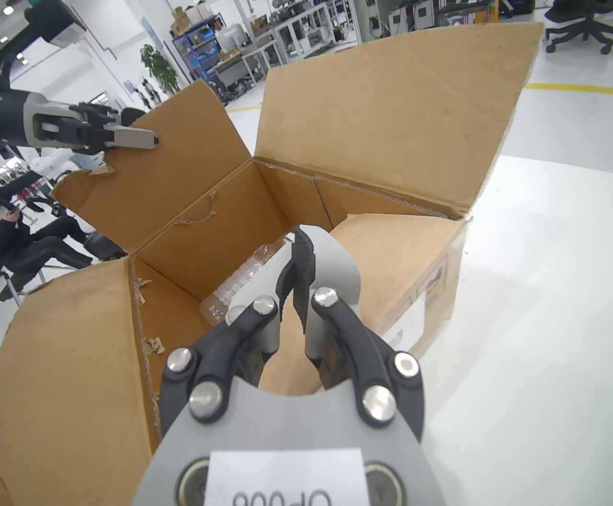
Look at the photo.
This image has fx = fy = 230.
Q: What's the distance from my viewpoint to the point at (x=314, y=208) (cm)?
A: Estimated at 30.1 cm.
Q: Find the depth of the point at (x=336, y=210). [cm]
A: 26.2 cm from the camera.
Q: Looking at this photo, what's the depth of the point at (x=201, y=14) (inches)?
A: It's roughly 147.1 in from the lens.
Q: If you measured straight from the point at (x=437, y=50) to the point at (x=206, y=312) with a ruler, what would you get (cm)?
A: About 39.2 cm.
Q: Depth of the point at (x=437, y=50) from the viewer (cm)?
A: Somewhere near 14.7 cm.
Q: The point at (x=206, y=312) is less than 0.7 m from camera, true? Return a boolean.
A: True
